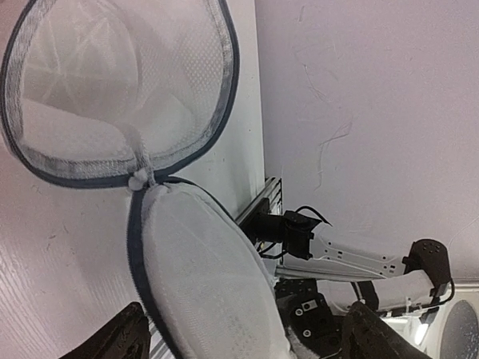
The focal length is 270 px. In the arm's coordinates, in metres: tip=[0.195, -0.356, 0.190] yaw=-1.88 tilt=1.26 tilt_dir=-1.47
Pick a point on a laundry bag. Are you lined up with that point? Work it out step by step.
Laundry bag: pixel (88, 99)
Going straight down, the gripper lands at: (191, 308)
Offset right in the image ≈ 0.072 m (measured parallel to the ground, though from here the point appears left of the landing spot)
Offset up in the image ≈ 0.119 m
Image right, in the arm's axes = (cos(yaw), sin(yaw)) = (cos(-1.88), sin(-1.88)) = (-0.304, -0.953)
Image up, in the arm's axes = (-sin(yaw), cos(yaw)) = (0.953, -0.304)
Move = offset right × image right + offset up × image up = 0.072 × (-0.304, -0.953) + 0.119 × (0.953, -0.304) = (0.092, -0.105) m
Goal = tip + move = (0.195, -0.356) + (0.092, -0.105) = (0.287, -0.461) m
Distance to move = √(0.092² + (-0.105)²) = 0.140 m
Lined up (within 0.02 m)? 0.140 ≥ 0.02, so no
